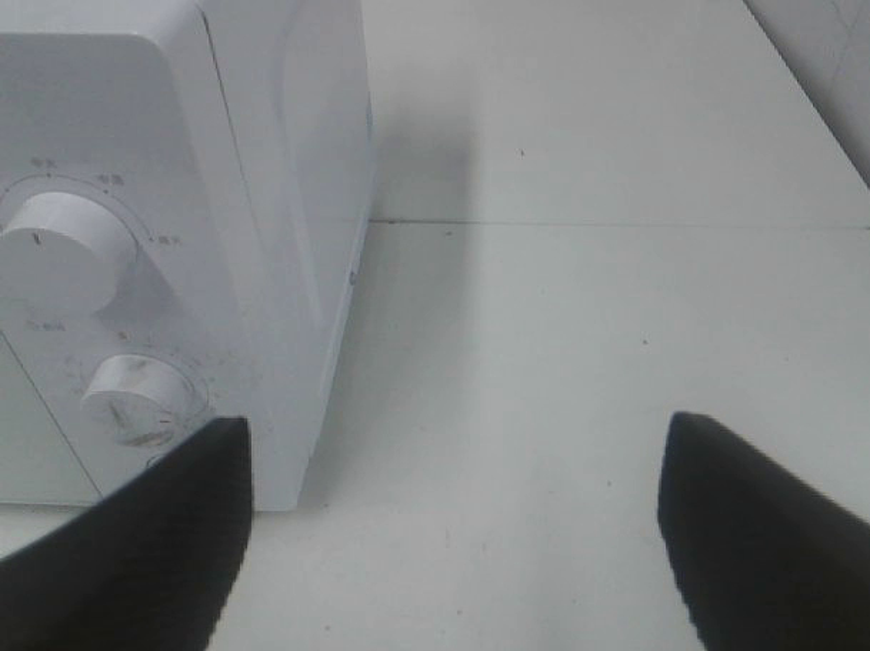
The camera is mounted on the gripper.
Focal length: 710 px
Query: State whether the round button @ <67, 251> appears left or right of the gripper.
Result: Left.
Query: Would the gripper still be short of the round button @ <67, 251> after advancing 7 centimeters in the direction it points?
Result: Yep.
